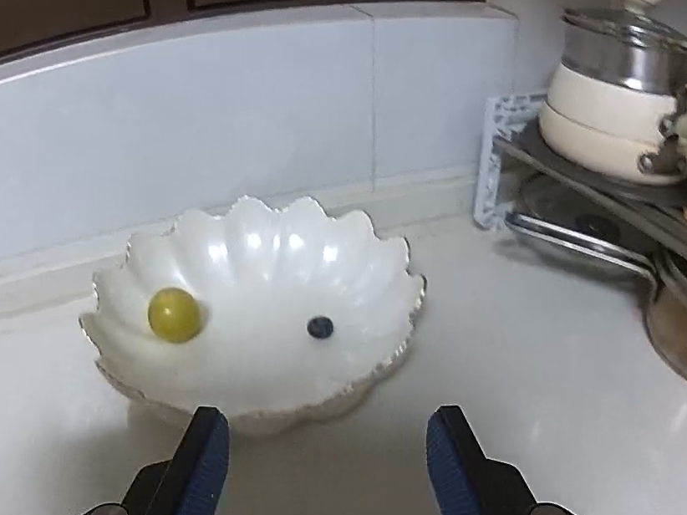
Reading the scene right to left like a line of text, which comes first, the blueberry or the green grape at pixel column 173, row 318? The blueberry.
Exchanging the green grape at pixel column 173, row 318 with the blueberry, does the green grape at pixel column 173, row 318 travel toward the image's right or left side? Right.
